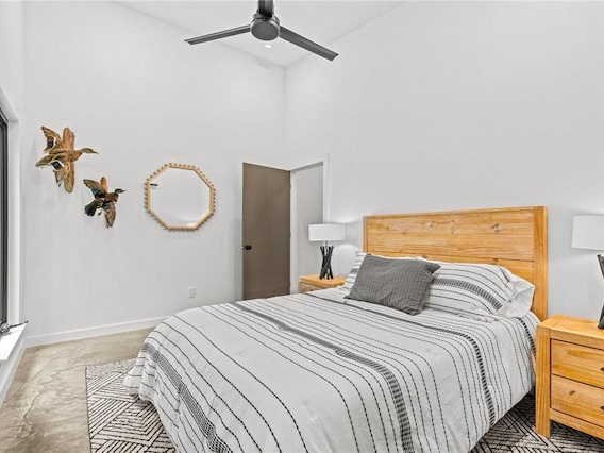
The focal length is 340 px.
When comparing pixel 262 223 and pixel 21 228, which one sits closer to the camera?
pixel 21 228

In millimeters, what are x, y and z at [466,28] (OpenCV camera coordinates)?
(1386, -1671, 2885)

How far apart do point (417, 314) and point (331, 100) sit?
2925 millimetres

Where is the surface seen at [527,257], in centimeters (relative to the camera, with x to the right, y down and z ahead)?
(160, 22, 241)

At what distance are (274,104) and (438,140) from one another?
266cm

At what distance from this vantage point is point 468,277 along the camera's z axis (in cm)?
227

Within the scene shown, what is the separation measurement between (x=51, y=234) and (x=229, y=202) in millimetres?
1902

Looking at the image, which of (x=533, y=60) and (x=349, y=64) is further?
(x=349, y=64)

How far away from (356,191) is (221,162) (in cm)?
182

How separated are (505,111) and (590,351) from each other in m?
1.76

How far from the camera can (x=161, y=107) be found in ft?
13.2

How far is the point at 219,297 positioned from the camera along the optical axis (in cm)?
440

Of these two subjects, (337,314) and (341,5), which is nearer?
(337,314)

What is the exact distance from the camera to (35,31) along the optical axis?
331 centimetres

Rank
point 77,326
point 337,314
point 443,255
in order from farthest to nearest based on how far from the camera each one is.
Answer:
point 77,326
point 443,255
point 337,314

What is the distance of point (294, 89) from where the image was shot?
4835 millimetres

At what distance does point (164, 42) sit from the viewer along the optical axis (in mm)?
4038

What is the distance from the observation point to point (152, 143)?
3.95 meters

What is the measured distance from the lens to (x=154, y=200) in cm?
393

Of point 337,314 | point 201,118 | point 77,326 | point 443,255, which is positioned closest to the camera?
point 337,314

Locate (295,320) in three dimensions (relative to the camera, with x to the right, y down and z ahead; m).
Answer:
(-0.04, 0.55, 2.00)

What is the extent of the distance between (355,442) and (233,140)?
4.04m

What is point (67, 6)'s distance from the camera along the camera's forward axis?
3478 mm
